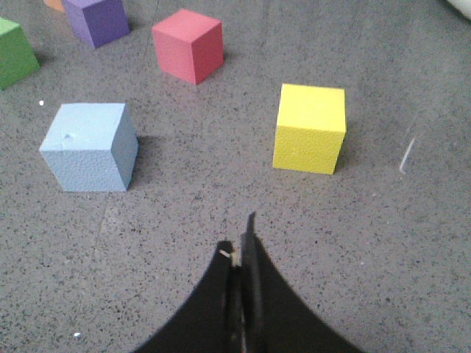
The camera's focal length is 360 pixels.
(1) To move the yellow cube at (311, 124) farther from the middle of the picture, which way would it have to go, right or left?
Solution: right
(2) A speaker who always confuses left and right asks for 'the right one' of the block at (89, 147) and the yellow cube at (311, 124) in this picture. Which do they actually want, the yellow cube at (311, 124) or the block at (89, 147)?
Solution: the block
